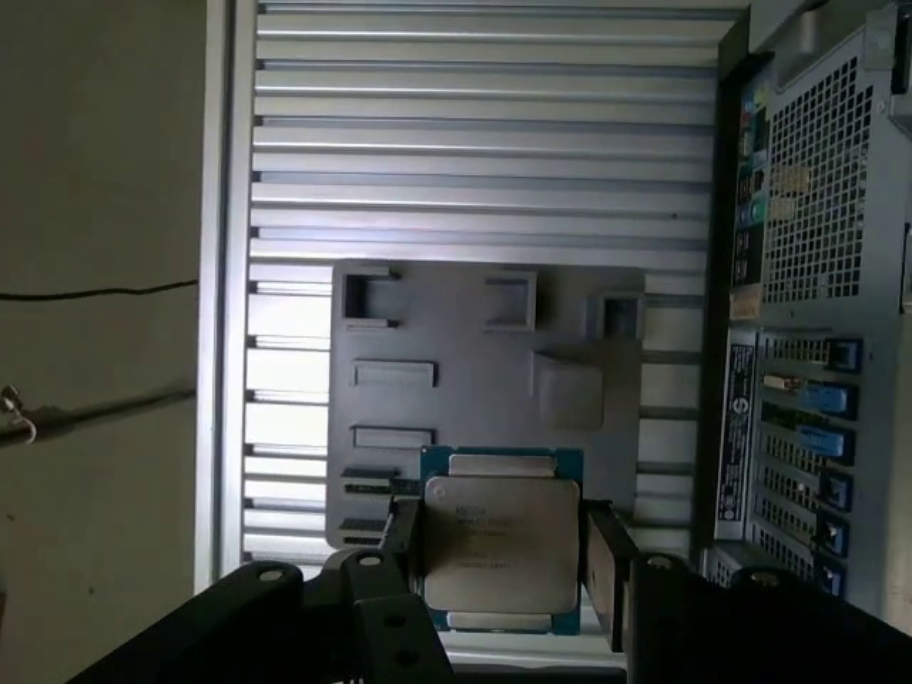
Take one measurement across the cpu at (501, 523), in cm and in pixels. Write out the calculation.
Physical span: about 5.0 cm
Opposite edges: (499, 630), (503, 450)
Span in pixels = sqrt((503 - 499)^2 + (630 - 450)^2) = 180 px
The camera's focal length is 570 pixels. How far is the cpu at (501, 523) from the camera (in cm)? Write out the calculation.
Depth = focal length * physical span / span in pixels = 570 * 5.0 / 180 = 15.8 cm
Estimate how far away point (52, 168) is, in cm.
123.6
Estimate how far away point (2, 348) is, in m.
1.255
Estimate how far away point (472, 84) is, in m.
0.395
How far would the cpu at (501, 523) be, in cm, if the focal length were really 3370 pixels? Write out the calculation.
Depth = focal length * physical span / span in pixels = 3370 * 5.0 / 180 = 93.6 cm
